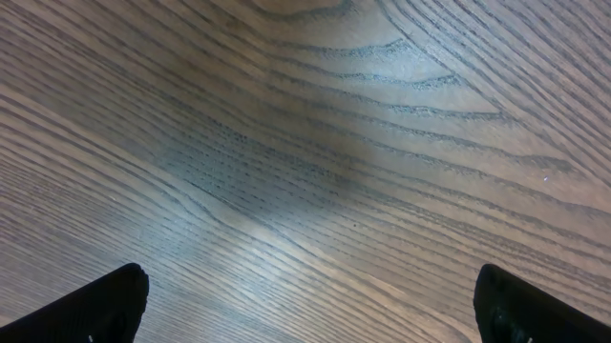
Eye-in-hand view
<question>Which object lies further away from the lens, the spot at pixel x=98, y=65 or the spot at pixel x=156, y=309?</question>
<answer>spot at pixel x=156, y=309</answer>
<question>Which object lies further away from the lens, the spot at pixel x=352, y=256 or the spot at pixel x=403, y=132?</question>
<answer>spot at pixel x=352, y=256</answer>
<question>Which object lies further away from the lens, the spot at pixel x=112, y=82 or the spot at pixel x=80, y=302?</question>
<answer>spot at pixel x=112, y=82</answer>
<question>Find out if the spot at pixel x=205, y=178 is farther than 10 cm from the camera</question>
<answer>Yes</answer>
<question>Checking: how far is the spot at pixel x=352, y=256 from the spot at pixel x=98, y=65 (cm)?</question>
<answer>17.5</answer>
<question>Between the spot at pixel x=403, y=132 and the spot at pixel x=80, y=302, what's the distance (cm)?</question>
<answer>14.9</answer>
